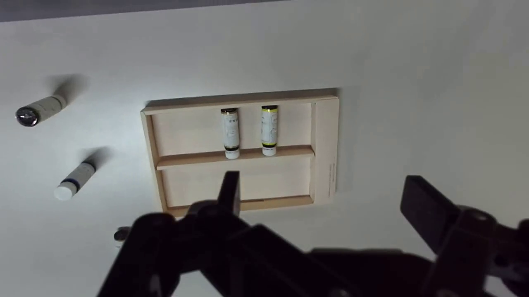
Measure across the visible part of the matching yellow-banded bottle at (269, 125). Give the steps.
True size ~ 8.0 cm
Edges: (269, 105), (269, 156)
Size in the image = 156 - 105 = 51 px
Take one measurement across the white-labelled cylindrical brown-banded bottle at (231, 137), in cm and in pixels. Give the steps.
True size ~ 8.1 cm
Edges: (229, 108), (233, 159)
Size in the image = sqrt((233 - 229)**2 + (159 - 108)**2) = 51 px
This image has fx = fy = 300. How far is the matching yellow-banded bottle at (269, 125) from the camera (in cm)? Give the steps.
Depth = focal length * true size / size in the image = 300 * 8.0 / 51 = 47.1 cm
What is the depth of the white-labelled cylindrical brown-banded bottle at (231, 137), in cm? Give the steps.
Depth = focal length * true size / size in the image = 300 * 8.1 / 51 = 47.6 cm
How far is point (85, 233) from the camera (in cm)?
49.8
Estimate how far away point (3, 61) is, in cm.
39.6
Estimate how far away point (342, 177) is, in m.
0.534
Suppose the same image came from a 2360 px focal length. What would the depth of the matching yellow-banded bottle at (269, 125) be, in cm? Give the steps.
Depth = focal length * true size / size in the image = 2360 * 8.0 / 51 = 370.2 cm
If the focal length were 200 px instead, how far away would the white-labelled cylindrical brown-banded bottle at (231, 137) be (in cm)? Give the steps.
Depth = focal length * true size / size in the image = 200 * 8.1 / 51 = 31.8 cm
